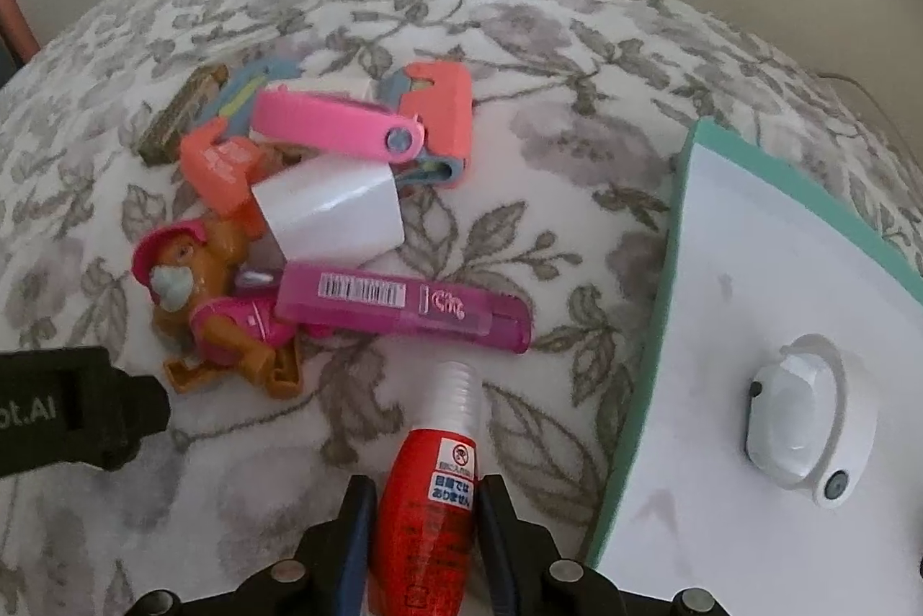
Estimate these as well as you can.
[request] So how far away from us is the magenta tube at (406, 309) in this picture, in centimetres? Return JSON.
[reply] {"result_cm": 13.1}
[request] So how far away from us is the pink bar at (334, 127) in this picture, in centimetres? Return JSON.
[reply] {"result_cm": 11.4}
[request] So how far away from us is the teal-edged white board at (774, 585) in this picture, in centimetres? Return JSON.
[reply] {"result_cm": 10.8}
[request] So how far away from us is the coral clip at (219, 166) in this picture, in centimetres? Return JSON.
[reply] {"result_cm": 15.6}
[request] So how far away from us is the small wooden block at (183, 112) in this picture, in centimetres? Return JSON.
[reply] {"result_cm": 18.6}
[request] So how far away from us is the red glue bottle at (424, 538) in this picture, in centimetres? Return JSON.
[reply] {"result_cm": 10.3}
